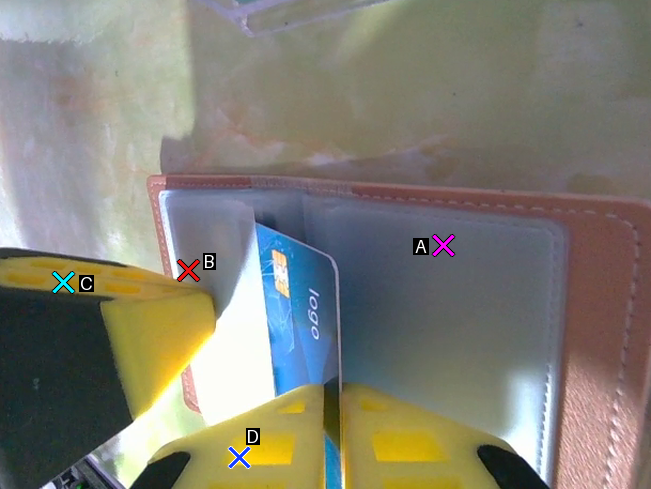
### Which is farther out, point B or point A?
point B

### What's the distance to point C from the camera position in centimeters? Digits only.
11.9

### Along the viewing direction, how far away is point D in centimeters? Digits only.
7.1

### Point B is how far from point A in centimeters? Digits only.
9.9

